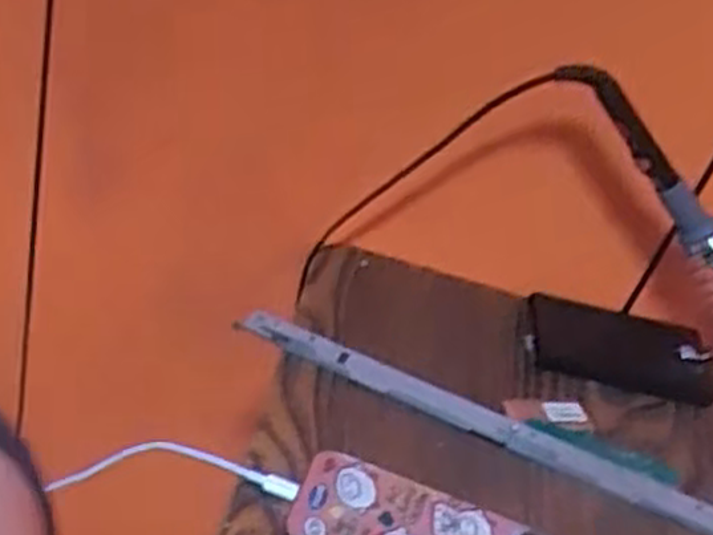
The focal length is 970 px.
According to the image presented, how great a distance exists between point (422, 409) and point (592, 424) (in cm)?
10.4

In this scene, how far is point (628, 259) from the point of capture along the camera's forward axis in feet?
2.363

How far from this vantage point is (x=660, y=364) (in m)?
0.640

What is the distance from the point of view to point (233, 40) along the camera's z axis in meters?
0.689

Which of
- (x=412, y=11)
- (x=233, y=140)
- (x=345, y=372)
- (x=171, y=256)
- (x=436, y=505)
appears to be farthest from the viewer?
(x=171, y=256)

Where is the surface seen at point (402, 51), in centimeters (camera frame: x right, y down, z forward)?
(2.7, -14.2, 69.6)

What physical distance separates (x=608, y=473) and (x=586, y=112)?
0.205 metres

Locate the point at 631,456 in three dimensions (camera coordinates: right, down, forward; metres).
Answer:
(0.155, 0.110, 0.582)

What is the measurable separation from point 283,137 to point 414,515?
1.289 feet

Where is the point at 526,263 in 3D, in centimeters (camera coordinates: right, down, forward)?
(11.6, 0.0, 72.6)

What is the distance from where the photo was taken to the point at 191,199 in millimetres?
913

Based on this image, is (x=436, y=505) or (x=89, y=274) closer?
(x=436, y=505)

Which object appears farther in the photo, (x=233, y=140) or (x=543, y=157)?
(x=233, y=140)

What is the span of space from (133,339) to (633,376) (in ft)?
2.118

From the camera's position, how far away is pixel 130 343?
112.4cm

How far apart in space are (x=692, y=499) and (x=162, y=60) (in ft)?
1.528

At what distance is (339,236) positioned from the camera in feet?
2.272

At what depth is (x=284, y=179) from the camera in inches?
33.62

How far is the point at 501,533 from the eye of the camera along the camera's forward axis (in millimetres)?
502

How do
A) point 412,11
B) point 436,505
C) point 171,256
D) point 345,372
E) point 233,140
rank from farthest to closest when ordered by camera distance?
1. point 171,256
2. point 233,140
3. point 412,11
4. point 345,372
5. point 436,505

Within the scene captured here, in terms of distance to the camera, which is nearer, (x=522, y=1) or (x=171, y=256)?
(x=522, y=1)

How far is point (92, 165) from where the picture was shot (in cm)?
91.9

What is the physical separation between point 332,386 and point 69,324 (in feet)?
2.006
